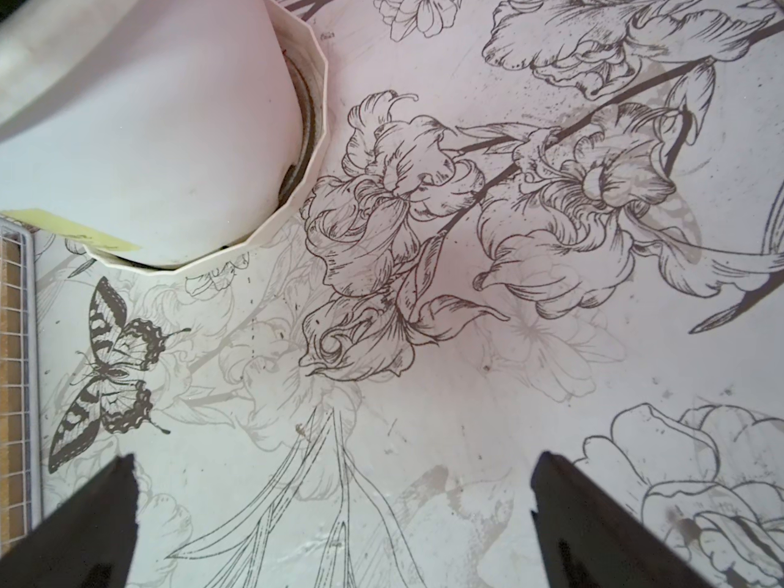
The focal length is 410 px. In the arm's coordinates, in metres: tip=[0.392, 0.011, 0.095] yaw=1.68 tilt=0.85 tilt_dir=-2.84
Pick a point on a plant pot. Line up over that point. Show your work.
Plant pot: at (110, 123)
Where the gripper would land: (381, 454)
Error right in the picture ≈ -0.059 m
Error up in the picture ≈ 0.084 m
Picture right, in the arm's axes = (cos(yaw), sin(yaw)) = (cos(1.68), sin(1.68)) = (-0.109, 0.994)
Picture up, in the arm's axes = (-sin(yaw), cos(yaw)) = (-0.994, -0.109)
Move = error right * picture right + error up * picture up = -0.059 * (-0.109, 0.994) + 0.084 * (-0.994, -0.109) = (-0.077, -0.068) m
New position = tip + move = (0.392, 0.011) + (-0.077, -0.068) = (0.315, -0.057) m
Distance to move = sqrt((-0.077)^2 + (-0.068)^2) = 0.103 m
Lined up already (within 0.02 m)? 0.103 >= 0.02, so no
